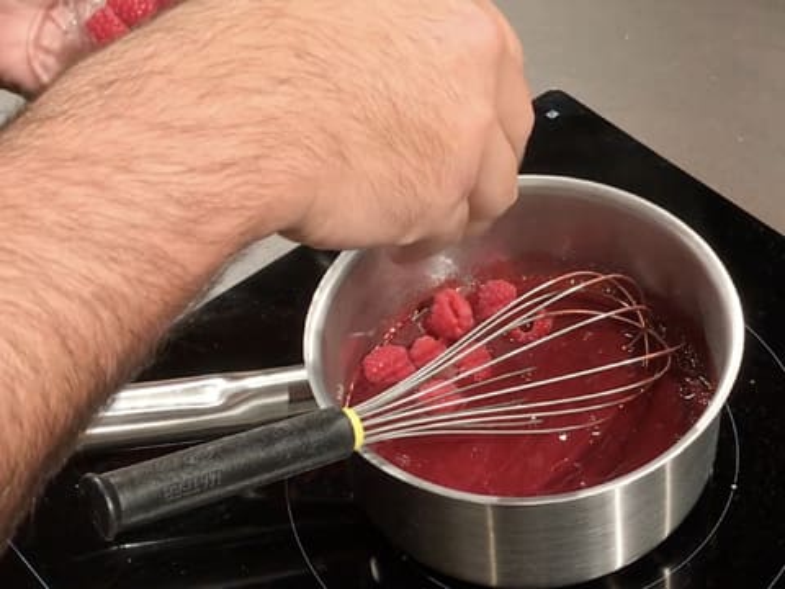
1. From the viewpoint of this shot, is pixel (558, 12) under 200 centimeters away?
yes
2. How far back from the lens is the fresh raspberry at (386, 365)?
around 88.4 centimeters
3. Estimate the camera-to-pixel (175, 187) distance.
around 71.5 centimeters
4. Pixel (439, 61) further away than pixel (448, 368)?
no
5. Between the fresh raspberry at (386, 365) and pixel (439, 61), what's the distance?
around 17.0 centimeters
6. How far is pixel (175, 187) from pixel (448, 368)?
around 20.8 centimeters
